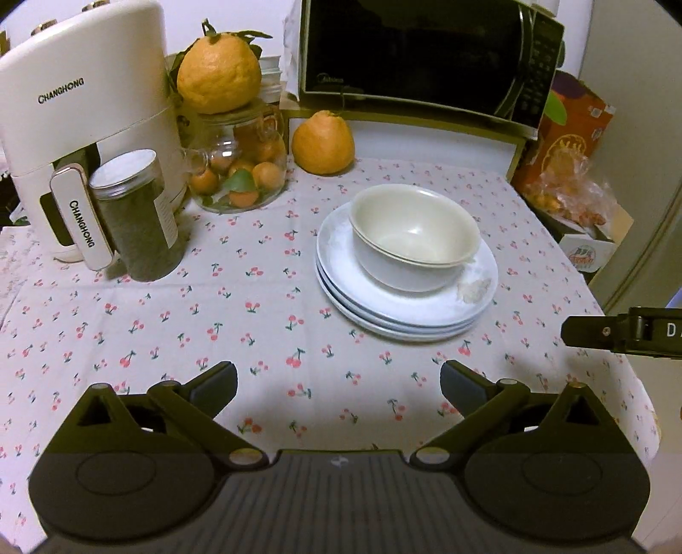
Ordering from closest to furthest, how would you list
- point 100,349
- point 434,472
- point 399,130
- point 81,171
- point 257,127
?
point 434,472 < point 81,171 < point 100,349 < point 257,127 < point 399,130

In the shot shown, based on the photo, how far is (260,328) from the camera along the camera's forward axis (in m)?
0.260

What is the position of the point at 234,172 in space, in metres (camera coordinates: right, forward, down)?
(-0.123, 0.345, -0.138)

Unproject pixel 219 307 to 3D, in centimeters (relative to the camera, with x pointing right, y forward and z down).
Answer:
(-10.7, 27.1, 1.7)

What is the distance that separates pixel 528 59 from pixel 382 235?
1.361 ft

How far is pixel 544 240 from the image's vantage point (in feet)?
1.308

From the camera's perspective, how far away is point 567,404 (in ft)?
0.224

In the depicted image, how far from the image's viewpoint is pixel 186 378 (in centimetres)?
22.1

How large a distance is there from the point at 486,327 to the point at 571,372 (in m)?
0.110

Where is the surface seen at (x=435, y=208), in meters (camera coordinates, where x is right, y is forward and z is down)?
(0.093, 0.286, -0.077)

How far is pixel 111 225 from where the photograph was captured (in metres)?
0.231

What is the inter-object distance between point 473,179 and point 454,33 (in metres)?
0.265

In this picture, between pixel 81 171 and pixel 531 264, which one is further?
pixel 531 264

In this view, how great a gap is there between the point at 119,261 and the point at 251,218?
168 millimetres

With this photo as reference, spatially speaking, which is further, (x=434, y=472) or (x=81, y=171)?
(x=81, y=171)

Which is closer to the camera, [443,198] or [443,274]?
[443,274]

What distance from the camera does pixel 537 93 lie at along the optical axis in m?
0.403

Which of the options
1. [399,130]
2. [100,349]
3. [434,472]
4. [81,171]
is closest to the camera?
[434,472]

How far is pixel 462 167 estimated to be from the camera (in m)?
0.538

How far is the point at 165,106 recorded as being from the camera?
27.2 centimetres

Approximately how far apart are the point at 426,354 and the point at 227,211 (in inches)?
11.07

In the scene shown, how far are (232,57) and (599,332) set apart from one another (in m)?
0.374

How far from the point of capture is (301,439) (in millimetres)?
200
